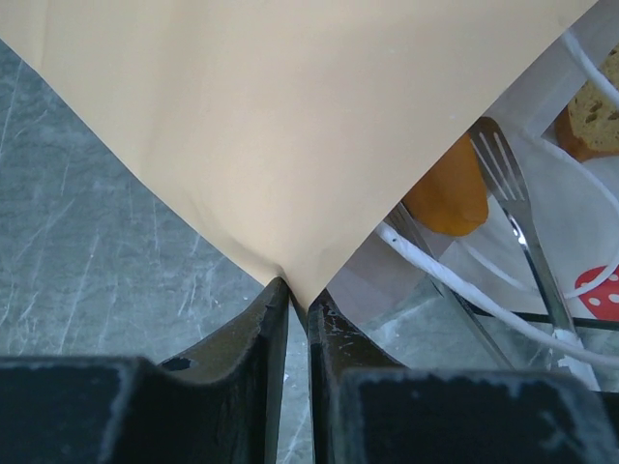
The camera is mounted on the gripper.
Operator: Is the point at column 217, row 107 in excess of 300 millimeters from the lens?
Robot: Nope
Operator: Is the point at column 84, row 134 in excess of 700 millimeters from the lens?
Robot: Nope
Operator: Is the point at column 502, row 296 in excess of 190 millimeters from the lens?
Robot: Yep
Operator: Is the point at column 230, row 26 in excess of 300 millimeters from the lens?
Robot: Nope
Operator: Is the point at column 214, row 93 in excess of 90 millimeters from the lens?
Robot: Yep
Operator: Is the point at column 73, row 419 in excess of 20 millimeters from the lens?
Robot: Yep
